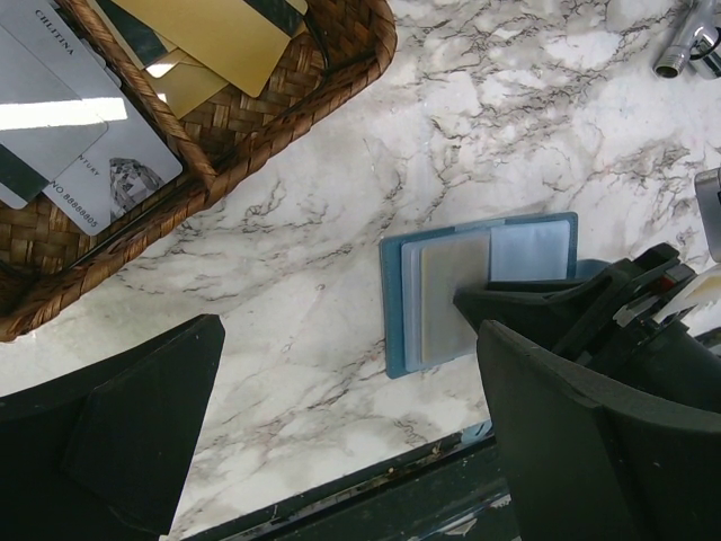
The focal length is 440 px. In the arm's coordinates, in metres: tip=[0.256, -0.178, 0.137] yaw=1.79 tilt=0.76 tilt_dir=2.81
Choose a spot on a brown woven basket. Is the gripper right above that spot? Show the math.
Brown woven basket: pixel (53, 264)
Where the gripper would land: (257, 262)
Gap right in the image ≈ -0.098 m
Gap up in the image ≈ 0.010 m
Image right, in the arm's axes = (cos(yaw), sin(yaw)) = (cos(1.79), sin(1.79)) = (-0.217, 0.976)
Image up, in the arm's axes = (-sin(yaw), cos(yaw)) = (-0.976, -0.217)
Move = gap right × image right + gap up × image up = -0.098 × (-0.217, 0.976) + 0.010 × (-0.976, -0.217) = (0.012, -0.098) m
Target = tip + move = (0.256, -0.178) + (0.012, -0.098) = (0.268, -0.276) m
Length of the move = √(0.012² + (-0.098)²) = 0.099 m
Lined up (within 0.02 m)? 0.099 ≥ 0.02, so no
